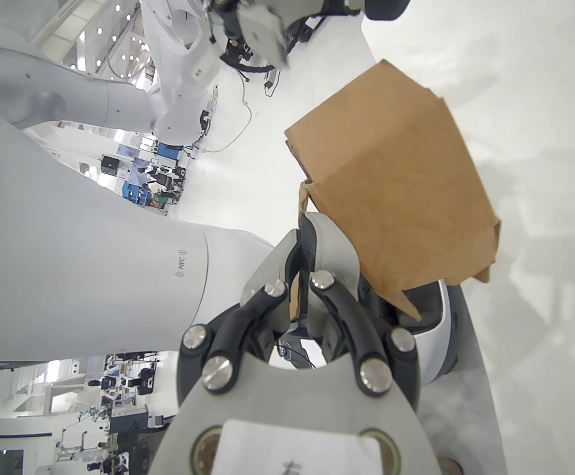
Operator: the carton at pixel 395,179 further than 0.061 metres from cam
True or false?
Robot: true
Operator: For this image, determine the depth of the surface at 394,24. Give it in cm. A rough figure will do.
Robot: 39 centimetres
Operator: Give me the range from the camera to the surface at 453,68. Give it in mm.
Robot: 292 millimetres
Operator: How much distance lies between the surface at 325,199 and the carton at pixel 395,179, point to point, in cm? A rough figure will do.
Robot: 4 centimetres
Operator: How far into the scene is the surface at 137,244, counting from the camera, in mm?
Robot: 269 millimetres
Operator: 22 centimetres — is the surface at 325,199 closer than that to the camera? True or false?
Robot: true
